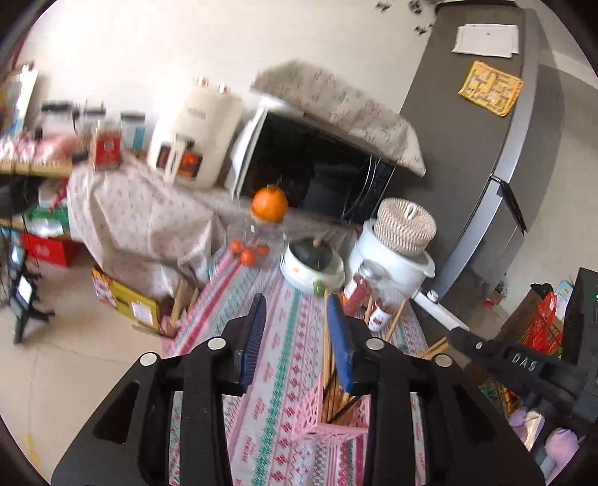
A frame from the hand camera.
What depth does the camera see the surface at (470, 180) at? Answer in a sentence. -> In camera coordinates, the surface at (470, 180) has a depth of 590mm.
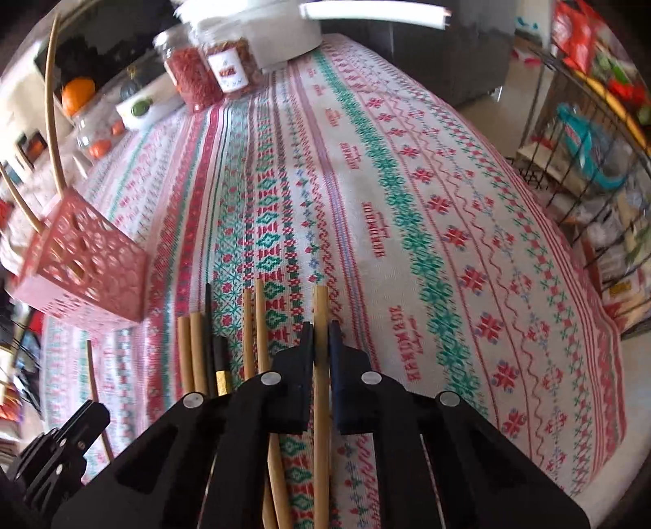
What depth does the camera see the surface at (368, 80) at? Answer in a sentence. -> In camera coordinates, the surface at (368, 80) has a depth of 243mm.
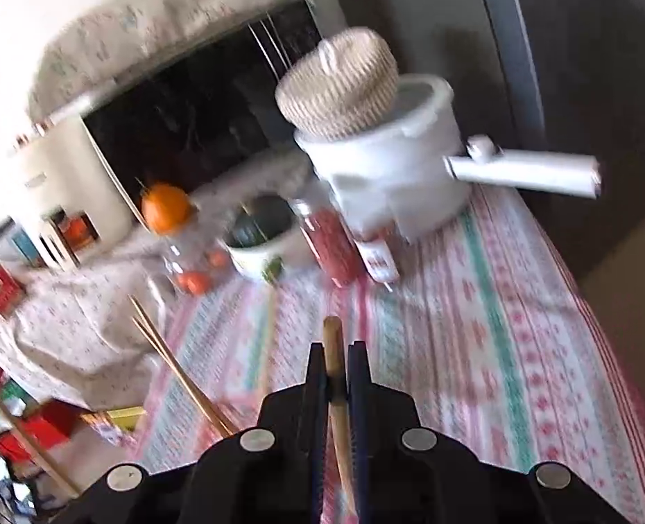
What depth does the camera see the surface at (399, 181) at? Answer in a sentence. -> In camera coordinates, the surface at (399, 181) has a depth of 552mm.
